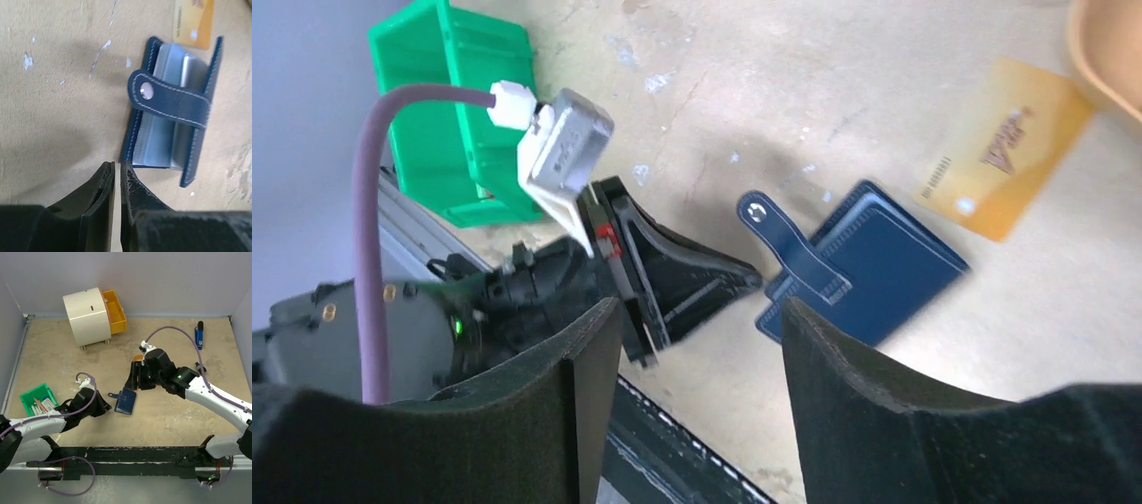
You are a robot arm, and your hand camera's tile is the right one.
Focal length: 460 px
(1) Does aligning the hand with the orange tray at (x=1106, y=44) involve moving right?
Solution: Yep
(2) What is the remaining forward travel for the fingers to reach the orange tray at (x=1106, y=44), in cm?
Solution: 13.1 cm
